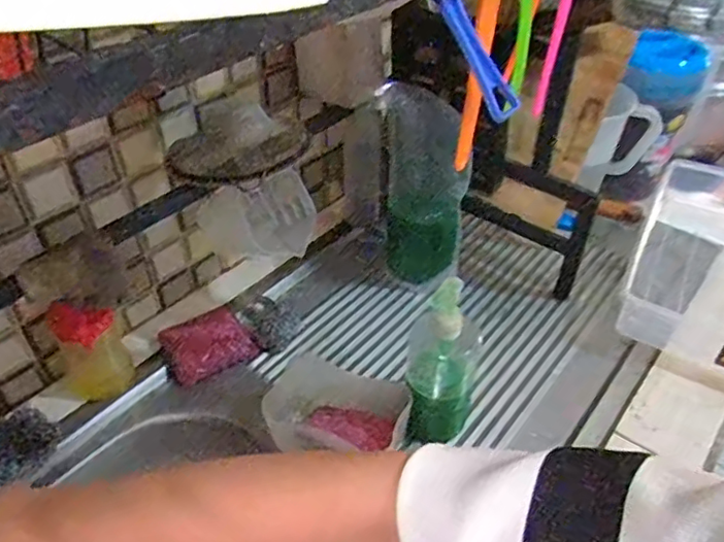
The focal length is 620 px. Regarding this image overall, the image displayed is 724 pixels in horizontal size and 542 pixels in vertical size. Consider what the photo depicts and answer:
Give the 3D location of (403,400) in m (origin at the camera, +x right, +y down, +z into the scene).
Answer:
(0.043, 0.134, 0.637)

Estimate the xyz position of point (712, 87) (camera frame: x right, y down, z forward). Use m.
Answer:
(0.589, -0.310, 1.038)

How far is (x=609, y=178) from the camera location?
0.919m

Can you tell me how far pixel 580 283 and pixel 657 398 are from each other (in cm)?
22.9

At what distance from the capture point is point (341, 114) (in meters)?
0.779

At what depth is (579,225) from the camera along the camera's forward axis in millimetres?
795

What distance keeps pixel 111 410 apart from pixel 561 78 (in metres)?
0.617

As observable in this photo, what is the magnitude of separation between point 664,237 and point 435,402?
20.05 inches

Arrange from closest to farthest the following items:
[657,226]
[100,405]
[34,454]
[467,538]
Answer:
[467,538], [34,454], [100,405], [657,226]

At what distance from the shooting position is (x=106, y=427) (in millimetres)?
667

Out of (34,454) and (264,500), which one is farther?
(34,454)

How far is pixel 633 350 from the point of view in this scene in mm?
764

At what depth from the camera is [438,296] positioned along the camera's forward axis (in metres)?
0.581

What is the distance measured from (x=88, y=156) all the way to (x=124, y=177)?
0.049 meters

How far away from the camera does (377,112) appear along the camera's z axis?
0.729 meters

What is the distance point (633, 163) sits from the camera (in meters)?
0.922

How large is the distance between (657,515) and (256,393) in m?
0.517

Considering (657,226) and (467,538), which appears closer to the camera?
(467,538)

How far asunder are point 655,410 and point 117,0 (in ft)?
2.270

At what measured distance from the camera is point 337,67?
72.4 cm

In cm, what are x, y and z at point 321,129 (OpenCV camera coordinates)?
(-5.5, -19.2, 83.6)

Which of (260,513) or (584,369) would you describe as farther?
(584,369)

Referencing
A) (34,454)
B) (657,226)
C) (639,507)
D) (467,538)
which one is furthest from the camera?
(657,226)
